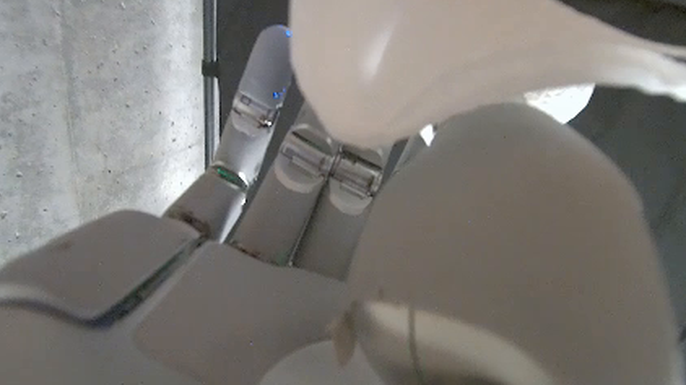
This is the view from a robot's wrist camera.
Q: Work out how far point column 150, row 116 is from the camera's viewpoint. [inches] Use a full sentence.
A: From the lens, point column 150, row 116 is about 24.9 inches away.
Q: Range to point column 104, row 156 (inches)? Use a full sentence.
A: Judging by eye, point column 104, row 156 is 23.0 inches from the camera.
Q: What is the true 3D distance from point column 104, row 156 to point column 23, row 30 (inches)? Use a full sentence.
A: The Euclidean distance from point column 104, row 156 to point column 23, row 30 measures 8.2 inches.
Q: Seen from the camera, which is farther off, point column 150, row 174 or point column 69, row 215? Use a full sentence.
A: Of point column 150, row 174 and point column 69, row 215, the more distant from the viewpoint is point column 150, row 174.
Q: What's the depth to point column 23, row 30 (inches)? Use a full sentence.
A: The depth of point column 23, row 30 is 16.4 inches.
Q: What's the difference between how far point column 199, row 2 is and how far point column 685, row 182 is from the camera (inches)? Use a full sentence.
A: Behind point column 685, row 182, at a greater camera distance, sits point column 199, row 2, by 7.5 inches.
